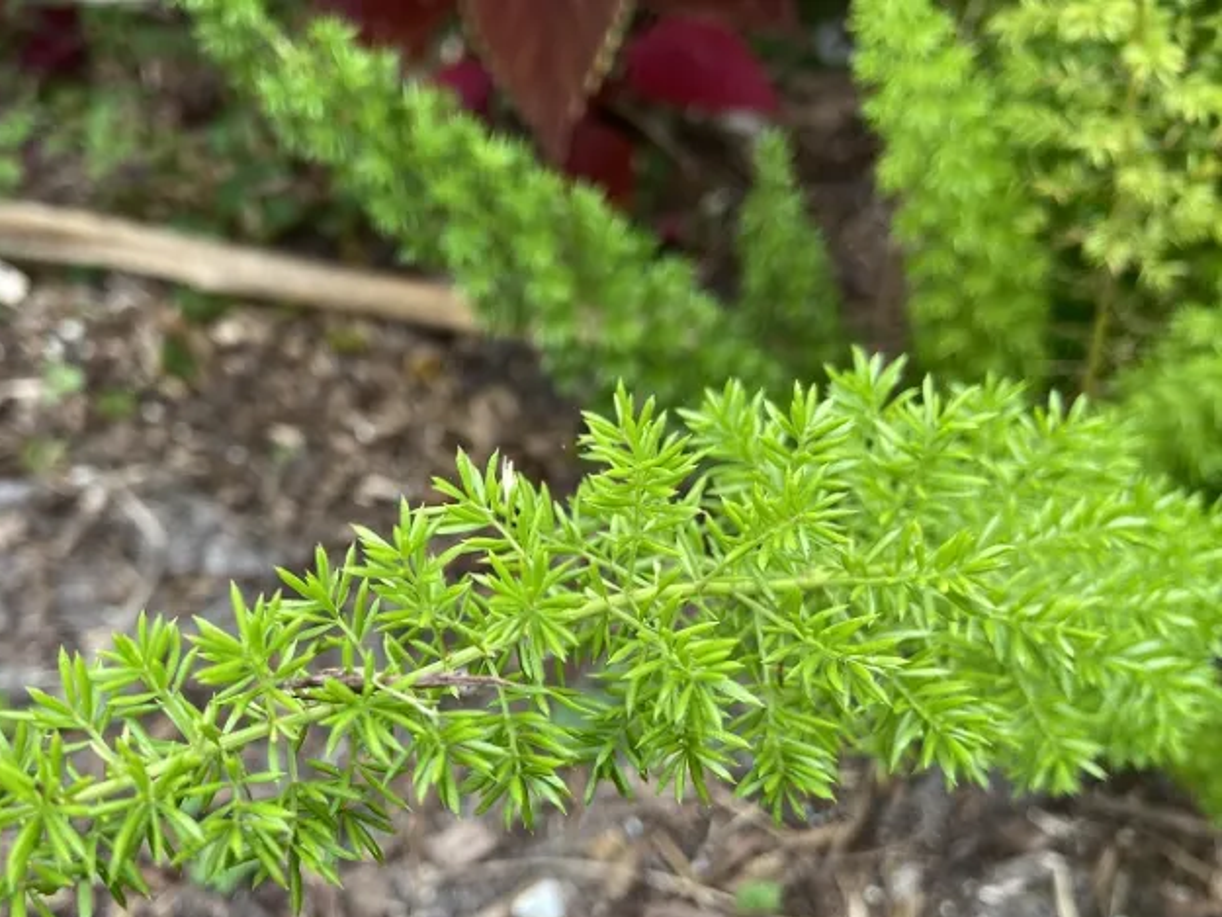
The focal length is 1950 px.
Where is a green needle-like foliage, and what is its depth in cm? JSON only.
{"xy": [786, 266], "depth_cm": 88.4}
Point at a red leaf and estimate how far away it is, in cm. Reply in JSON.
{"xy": [697, 69], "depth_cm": 92.6}
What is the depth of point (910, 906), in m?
0.830
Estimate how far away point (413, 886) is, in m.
0.829
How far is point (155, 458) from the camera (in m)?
0.962
